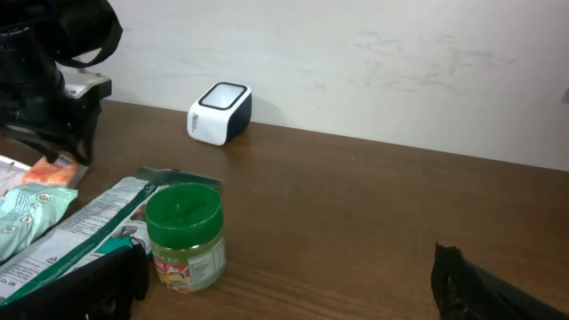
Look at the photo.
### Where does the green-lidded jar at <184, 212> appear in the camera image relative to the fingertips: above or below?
above

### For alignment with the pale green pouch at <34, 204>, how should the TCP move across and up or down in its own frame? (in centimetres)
left 26.8 / down 10.0

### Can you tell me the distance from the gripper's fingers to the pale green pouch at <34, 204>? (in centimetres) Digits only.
34.1

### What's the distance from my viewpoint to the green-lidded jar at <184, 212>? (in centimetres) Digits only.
25.0

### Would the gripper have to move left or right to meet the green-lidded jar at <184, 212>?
left

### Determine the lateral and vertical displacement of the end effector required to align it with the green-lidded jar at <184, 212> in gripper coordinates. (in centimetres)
left 8.5 / down 7.5

